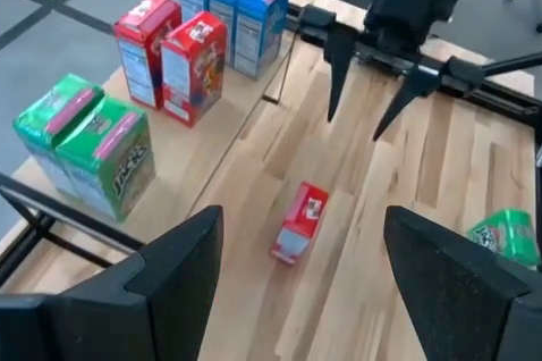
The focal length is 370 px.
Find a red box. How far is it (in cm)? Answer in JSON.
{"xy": [194, 44], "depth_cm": 38.8}
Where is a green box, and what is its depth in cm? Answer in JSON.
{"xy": [50, 118], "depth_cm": 31.3}
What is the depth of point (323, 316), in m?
0.520
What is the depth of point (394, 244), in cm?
9.9
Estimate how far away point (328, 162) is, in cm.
66.5
